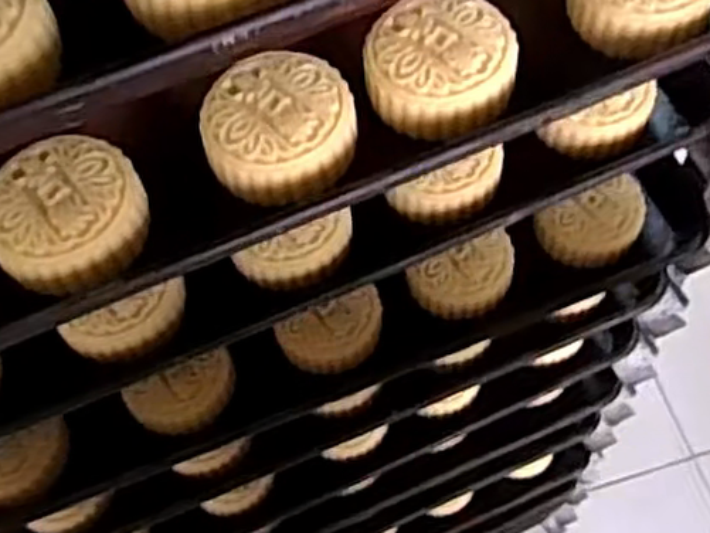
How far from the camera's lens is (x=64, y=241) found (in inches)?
14.86

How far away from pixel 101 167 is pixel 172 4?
0.103m

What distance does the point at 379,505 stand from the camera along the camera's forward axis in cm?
90.1

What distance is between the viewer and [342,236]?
1.599ft

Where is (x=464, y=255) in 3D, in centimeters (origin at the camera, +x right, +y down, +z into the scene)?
(6.6, -0.6, 57.3)

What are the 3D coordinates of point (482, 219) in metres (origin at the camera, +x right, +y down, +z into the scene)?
(0.068, -0.025, 0.501)

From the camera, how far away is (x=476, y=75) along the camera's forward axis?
0.400m

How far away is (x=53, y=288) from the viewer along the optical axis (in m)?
0.385

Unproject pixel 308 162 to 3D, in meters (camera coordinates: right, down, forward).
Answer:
(-0.020, -0.044, 0.393)

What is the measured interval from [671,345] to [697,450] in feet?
0.540

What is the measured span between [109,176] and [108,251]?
0.032m

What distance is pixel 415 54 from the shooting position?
40.7 cm

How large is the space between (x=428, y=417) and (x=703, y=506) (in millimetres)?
862

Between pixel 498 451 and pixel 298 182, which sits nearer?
pixel 298 182

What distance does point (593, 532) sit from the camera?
1420mm

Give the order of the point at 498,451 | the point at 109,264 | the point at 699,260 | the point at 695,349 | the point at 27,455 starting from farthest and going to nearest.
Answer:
the point at 695,349 → the point at 498,451 → the point at 699,260 → the point at 27,455 → the point at 109,264

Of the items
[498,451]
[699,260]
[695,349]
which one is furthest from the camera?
[695,349]

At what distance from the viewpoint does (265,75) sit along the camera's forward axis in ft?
1.343

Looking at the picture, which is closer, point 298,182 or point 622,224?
point 298,182

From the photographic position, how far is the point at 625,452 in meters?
1.439

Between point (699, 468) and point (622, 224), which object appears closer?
point (622, 224)

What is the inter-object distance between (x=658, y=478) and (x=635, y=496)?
0.146 feet

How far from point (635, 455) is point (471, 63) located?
1.163 meters
